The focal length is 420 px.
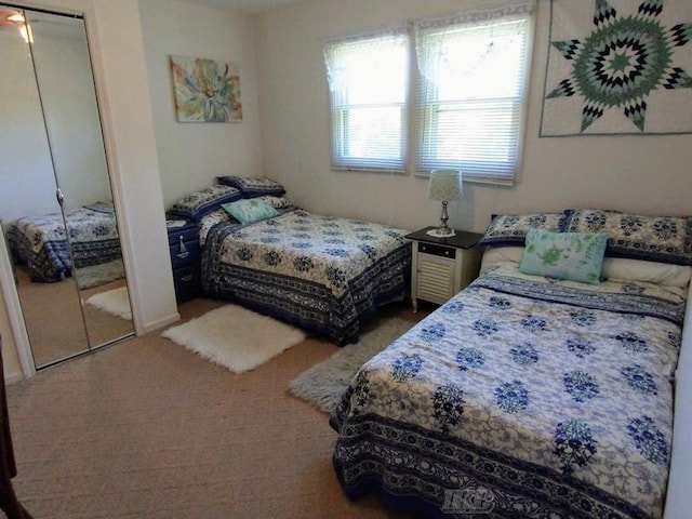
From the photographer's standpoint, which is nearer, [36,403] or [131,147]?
[36,403]

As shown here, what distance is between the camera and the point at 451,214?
137 inches

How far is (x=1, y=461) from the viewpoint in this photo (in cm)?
112

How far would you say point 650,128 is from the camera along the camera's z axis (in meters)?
2.56

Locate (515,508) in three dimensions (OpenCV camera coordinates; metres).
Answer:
(0.54, 0.80, 1.35)

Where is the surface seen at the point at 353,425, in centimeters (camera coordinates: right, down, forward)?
(3, 66, 167)

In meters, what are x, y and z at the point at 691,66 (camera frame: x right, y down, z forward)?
(1.96, -1.10, 2.38)

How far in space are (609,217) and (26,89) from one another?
3.54 meters

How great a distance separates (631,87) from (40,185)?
3.62m

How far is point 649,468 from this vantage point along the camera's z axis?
1.18m

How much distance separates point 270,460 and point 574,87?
9.44 ft

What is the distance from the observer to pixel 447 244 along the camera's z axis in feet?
10.0

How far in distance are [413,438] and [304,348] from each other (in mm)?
1421

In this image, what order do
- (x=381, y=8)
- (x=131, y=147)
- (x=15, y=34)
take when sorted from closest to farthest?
(x=15, y=34) → (x=131, y=147) → (x=381, y=8)

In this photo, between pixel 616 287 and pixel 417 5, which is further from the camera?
pixel 417 5

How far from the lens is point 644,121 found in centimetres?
257

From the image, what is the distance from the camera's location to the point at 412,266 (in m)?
3.30

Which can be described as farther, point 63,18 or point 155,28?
point 155,28

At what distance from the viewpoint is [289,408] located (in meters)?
2.28

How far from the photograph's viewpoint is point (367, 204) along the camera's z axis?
3.98m

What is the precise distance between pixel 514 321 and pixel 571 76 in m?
1.79

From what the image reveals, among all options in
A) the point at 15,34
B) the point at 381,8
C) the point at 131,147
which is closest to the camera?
the point at 15,34

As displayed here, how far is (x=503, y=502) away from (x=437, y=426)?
11.8 inches
